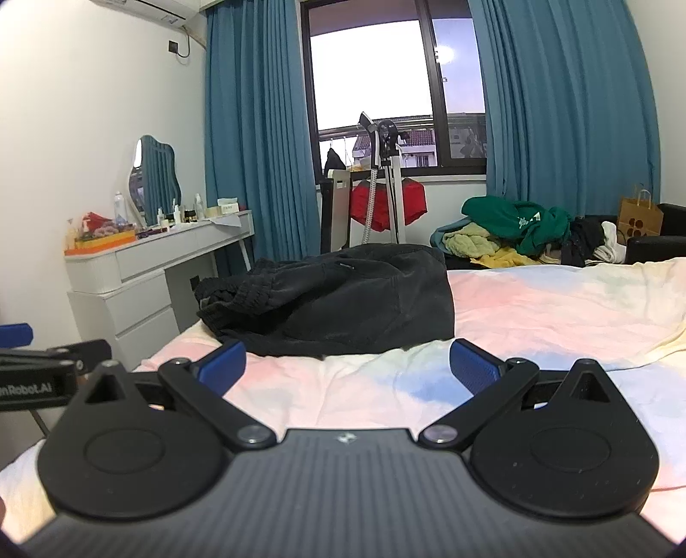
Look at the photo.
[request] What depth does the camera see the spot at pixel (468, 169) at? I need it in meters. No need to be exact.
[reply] It's about 1.8 m away.
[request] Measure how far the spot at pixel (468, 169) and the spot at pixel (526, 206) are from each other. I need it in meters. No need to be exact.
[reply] It's about 0.5 m.
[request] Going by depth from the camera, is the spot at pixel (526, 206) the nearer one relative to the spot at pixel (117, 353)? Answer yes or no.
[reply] No
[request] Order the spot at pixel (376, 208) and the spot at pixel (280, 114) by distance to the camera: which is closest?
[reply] The spot at pixel (376, 208), it seems.
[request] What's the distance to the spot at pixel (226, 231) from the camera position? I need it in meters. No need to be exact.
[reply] It's about 1.8 m away.
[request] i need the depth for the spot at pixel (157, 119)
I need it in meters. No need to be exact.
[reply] It's 1.7 m away.
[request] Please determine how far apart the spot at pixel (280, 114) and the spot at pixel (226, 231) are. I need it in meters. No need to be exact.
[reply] ~0.9 m
